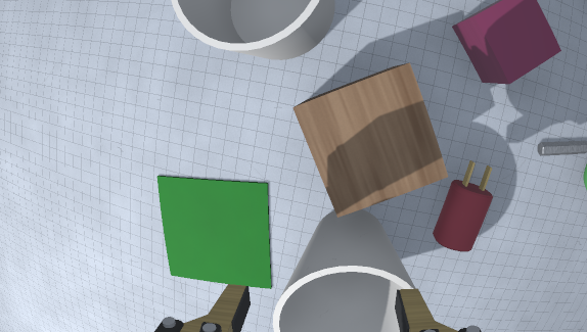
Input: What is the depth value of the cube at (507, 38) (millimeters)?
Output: 153
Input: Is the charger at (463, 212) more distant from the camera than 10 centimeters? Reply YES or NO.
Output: YES
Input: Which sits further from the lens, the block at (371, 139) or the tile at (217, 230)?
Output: tile
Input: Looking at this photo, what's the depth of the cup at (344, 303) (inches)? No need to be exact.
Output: 8
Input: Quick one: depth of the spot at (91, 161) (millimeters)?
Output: 256
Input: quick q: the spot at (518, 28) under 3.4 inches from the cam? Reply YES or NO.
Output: NO
